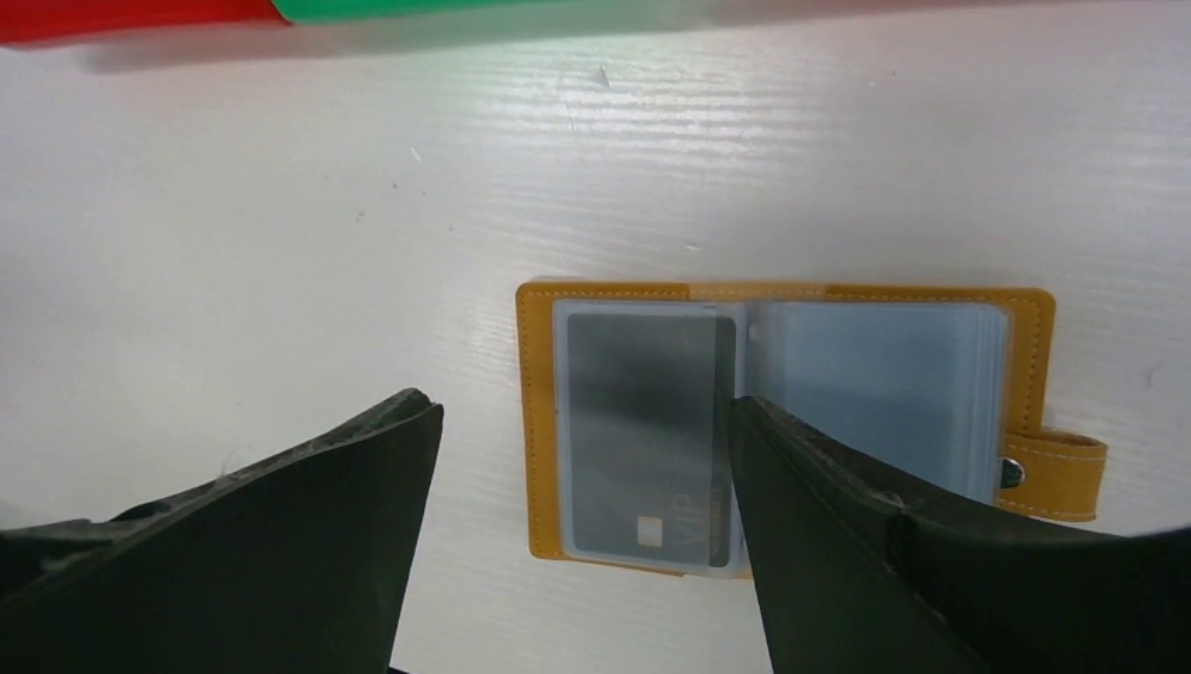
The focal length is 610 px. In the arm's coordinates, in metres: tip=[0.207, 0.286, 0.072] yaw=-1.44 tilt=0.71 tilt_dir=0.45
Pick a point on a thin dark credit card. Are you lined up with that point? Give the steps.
Thin dark credit card: at (650, 364)
Spot straight below the gripper: (627, 356)
Offset right in the image ≈ 0.009 m
Offset up in the image ≈ -0.002 m
Image right, in the arm's axes = (cos(yaw), sin(yaw)) = (cos(-1.44), sin(-1.44)) = (0.130, -0.991)
Image up, in the arm's axes = (-sin(yaw), cos(yaw)) = (0.991, 0.130)
Move = offset right × image right + offset up × image up = 0.009 × (0.130, -0.991) + (-0.002) × (0.991, 0.130) = (-0.001, -0.009) m
Target = tip + move = (0.207, 0.286) + (-0.001, -0.009) = (0.206, 0.277) m
Distance to move = √((-0.001)² + (-0.009)²) = 0.009 m
Lined up (within 0.02 m)? 0.009 < 0.02, so yes
